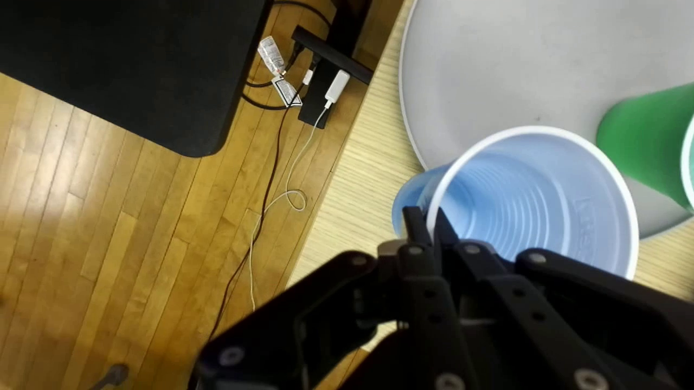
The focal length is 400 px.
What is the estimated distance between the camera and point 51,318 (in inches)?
50.09

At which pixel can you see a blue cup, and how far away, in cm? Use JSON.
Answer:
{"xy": [520, 200], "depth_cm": 22.2}

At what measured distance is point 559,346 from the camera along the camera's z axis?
7.8 centimetres

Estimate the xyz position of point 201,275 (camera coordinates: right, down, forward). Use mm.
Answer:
(-434, 238, 1168)

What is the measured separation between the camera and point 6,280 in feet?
4.177

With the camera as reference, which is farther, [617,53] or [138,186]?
[138,186]

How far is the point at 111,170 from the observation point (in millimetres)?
1158

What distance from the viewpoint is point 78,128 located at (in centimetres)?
115.1

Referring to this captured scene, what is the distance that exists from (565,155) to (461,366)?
0.415 ft

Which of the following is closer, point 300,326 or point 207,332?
point 300,326

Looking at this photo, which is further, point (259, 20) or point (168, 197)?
point (168, 197)

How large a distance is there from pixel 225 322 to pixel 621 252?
1.183m

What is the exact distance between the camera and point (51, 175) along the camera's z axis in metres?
1.190

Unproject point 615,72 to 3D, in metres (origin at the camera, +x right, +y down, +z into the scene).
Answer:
(0.195, -0.090, 0.292)

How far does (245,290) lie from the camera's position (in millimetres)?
1154

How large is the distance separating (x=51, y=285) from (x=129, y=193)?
16.70 inches

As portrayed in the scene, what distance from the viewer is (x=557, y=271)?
0.113 metres

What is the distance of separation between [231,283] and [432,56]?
1015mm
